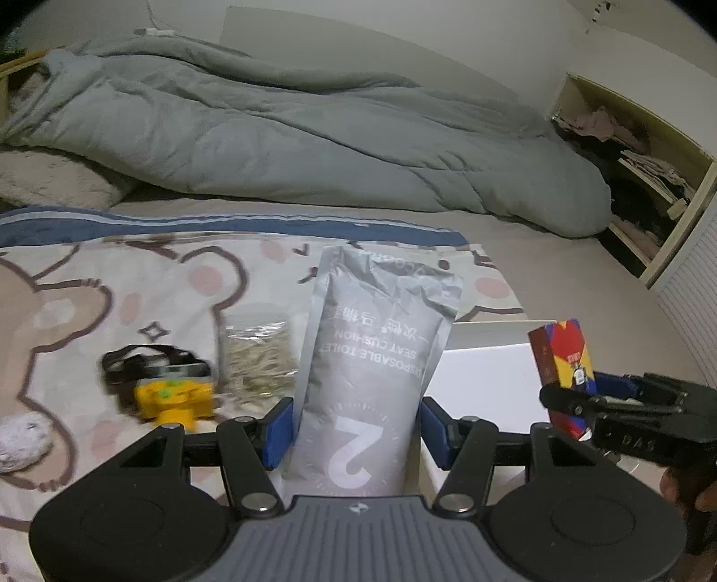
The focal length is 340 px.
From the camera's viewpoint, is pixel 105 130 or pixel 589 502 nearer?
pixel 589 502

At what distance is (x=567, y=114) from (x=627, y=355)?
1.208 metres

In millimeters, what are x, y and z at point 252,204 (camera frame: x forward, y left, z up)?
(580, 197, 230)

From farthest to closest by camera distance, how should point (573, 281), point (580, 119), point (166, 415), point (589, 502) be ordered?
point (580, 119)
point (573, 281)
point (166, 415)
point (589, 502)

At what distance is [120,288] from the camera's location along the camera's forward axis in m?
0.346

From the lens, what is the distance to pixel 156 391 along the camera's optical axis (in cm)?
24.7

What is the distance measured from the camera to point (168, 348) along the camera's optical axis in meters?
0.307

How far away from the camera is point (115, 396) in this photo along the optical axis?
0.271m

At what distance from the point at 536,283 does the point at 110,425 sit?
2.594 feet

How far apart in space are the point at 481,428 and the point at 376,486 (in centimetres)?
5.2

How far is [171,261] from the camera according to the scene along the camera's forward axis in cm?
38.7

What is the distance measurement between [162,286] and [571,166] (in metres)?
1.266

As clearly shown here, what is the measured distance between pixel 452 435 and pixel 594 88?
1710mm

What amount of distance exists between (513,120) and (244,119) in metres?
0.940

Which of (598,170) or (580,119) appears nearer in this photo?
(598,170)

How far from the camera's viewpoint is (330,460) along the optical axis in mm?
125

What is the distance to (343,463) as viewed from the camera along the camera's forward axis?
124mm

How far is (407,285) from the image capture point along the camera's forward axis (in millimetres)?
148

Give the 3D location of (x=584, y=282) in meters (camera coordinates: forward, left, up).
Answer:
(0.764, -0.625, 0.122)

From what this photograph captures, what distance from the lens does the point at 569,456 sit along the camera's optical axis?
0.248ft

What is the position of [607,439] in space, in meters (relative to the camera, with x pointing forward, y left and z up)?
(0.139, -0.139, -0.063)

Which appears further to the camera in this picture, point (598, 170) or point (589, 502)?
point (598, 170)

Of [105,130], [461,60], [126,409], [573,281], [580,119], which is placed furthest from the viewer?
[580,119]
